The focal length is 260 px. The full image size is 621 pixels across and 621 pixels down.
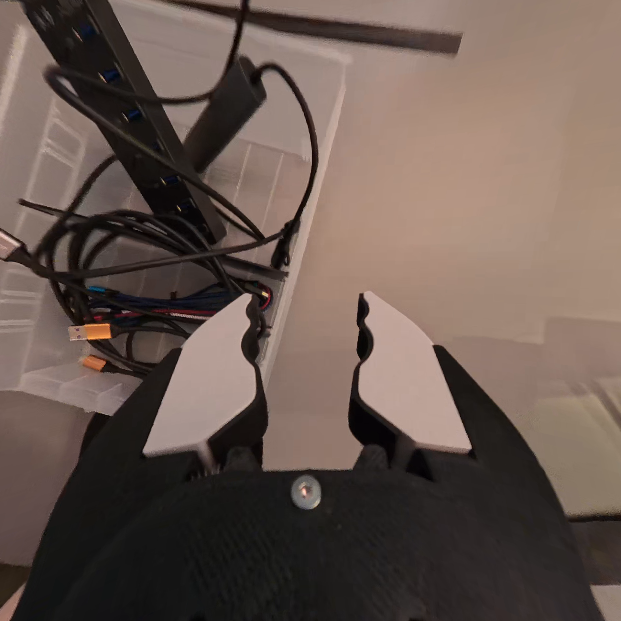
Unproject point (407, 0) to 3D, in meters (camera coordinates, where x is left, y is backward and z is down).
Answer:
(-0.100, -0.269, -0.320)

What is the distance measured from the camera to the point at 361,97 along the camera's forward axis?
269mm

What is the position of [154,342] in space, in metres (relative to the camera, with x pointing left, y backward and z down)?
(0.159, -0.265, 0.032)

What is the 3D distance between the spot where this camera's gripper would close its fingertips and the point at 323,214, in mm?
154

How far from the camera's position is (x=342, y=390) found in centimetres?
26.6

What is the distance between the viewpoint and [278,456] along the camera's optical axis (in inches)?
10.44

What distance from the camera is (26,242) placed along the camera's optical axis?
0.196m

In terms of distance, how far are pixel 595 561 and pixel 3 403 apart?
0.659 metres

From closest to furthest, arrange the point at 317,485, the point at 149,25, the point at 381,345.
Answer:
the point at 317,485
the point at 381,345
the point at 149,25

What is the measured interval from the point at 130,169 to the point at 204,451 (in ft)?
0.776

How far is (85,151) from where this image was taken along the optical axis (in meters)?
0.218

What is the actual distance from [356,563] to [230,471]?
0.029m

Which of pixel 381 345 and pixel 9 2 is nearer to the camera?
pixel 381 345

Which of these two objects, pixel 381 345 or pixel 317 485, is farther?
pixel 381 345

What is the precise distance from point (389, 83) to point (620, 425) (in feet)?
1.485

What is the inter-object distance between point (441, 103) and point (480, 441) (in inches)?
13.11

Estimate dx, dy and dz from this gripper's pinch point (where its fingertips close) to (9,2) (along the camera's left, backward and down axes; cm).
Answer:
(31.0, -12.5, -31.3)

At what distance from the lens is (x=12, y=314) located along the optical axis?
0.199 m

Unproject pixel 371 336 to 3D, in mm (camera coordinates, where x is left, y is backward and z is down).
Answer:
(-23, -97, 10)

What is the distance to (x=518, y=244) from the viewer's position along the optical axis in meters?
0.266

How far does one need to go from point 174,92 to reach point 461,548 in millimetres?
335

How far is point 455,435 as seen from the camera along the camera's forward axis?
0.210ft

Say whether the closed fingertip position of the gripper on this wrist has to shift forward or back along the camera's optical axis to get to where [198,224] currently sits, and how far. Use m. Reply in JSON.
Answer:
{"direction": "forward", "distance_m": 0.082}

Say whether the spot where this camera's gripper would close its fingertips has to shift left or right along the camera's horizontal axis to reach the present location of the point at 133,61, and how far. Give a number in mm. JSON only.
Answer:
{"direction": "left", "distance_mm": 121}

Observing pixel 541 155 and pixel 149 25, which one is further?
pixel 541 155

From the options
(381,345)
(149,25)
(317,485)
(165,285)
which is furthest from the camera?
(165,285)

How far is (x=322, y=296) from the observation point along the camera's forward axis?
266mm
